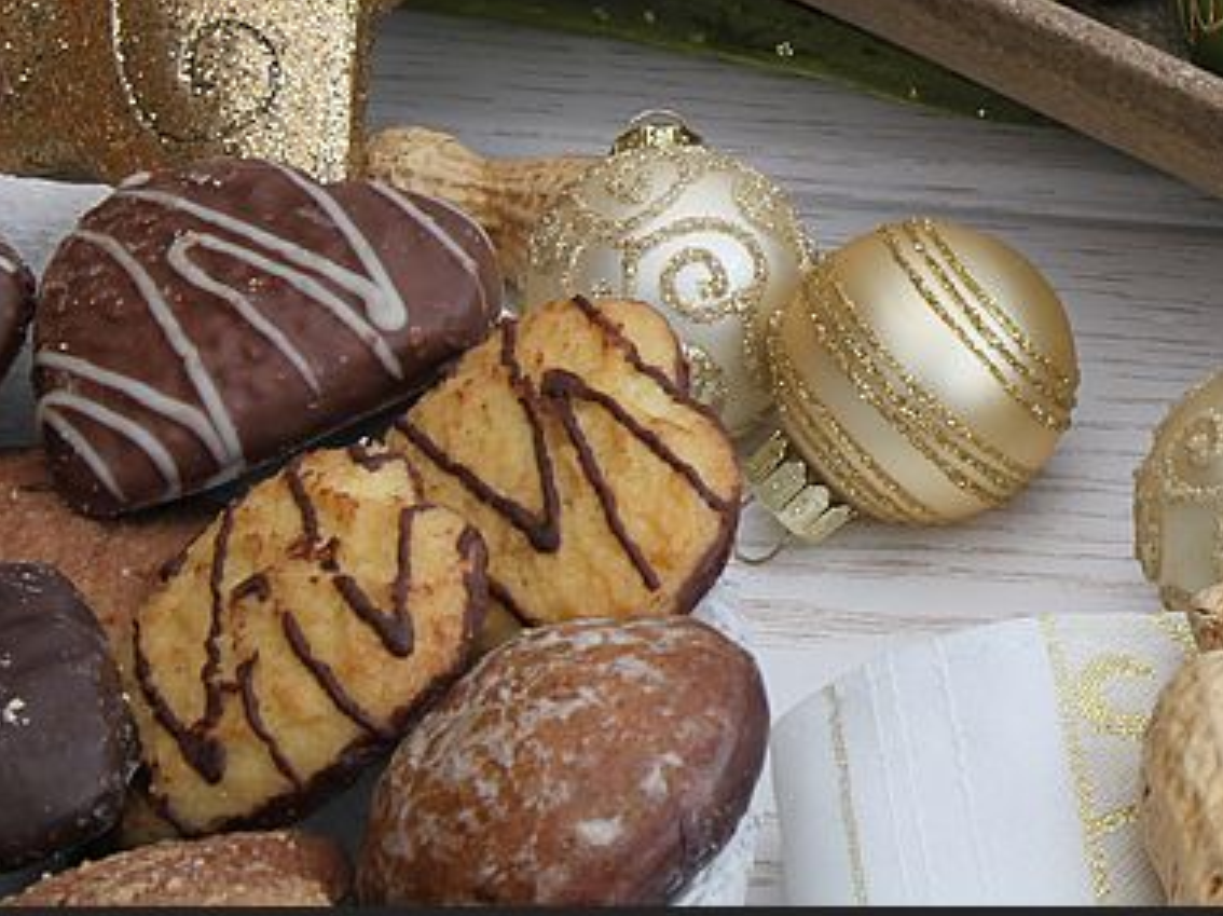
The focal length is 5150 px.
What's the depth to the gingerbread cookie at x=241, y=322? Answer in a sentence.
From where the picture was taken, the gingerbread cookie at x=241, y=322 is about 59.0cm away.

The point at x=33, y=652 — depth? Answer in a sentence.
Looking through the camera, the point at x=33, y=652 is about 55.5cm away.

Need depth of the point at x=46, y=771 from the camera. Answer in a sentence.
Along the camera's viewing axis, the point at x=46, y=771 is 54.9cm out.

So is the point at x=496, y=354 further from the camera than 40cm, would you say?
yes

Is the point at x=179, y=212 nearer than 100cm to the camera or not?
yes

